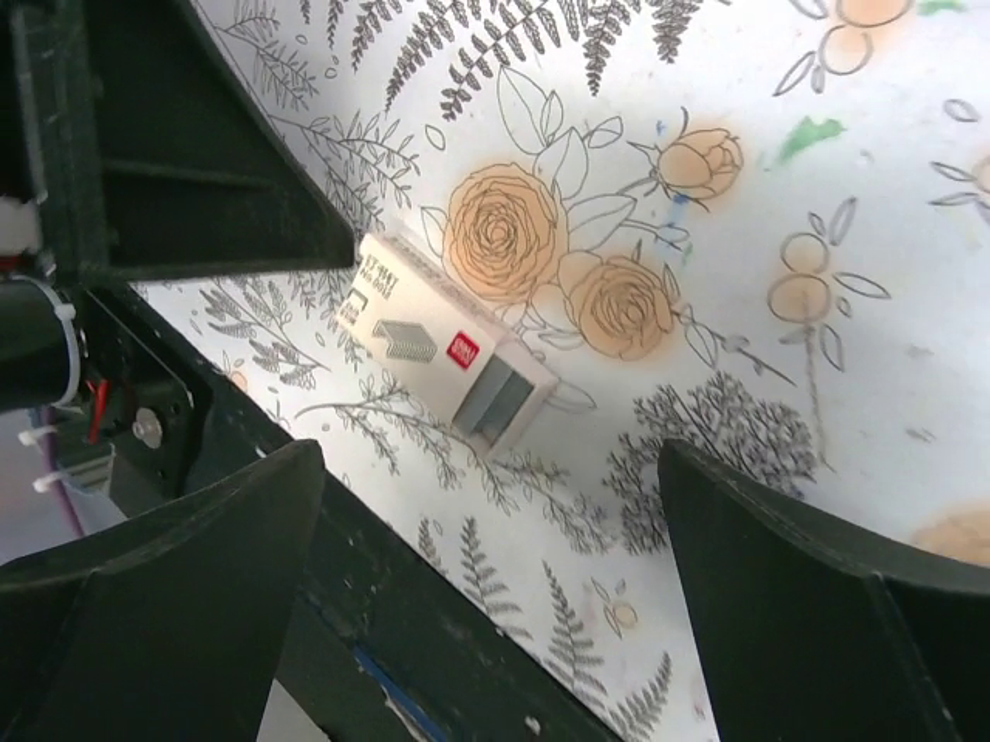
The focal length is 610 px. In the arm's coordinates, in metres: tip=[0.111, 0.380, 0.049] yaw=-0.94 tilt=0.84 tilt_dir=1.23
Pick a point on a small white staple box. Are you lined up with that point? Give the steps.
Small white staple box: pixel (449, 348)
Where the gripper would land, going straight down: (554, 422)
Gap right in the picture: about -0.025 m
Gap up in the picture: about 0.021 m
Picture right, in the arm's axes = (cos(yaw), sin(yaw)) = (cos(-0.94), sin(-0.94)) = (0.590, -0.808)
Picture up, in the arm's axes = (-sin(yaw), cos(yaw)) = (0.808, 0.590)
Move = gap right * picture right + gap up * picture up = -0.025 * (0.590, -0.808) + 0.021 * (0.808, 0.590) = (0.002, 0.033) m
Goal = tip + move = (0.111, 0.380) + (0.002, 0.033) = (0.113, 0.413) m
Length of the move = sqrt(0.002^2 + 0.033^2) = 0.033 m
Lined up (within 0.02 m)? 0.033 >= 0.02, so no
